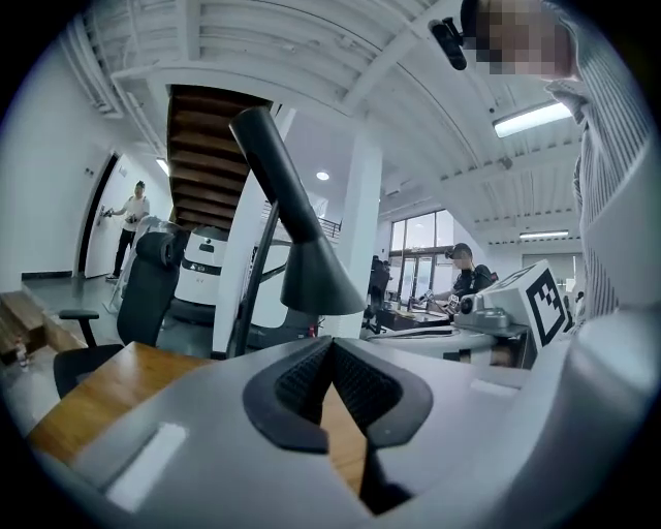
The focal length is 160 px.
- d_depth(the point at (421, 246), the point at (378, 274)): 4.57 m.
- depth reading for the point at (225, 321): 0.97 m.
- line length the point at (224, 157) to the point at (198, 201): 0.97 m.
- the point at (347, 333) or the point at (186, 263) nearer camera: The point at (347, 333).
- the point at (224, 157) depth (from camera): 1.63 m.
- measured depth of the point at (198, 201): 2.06 m.
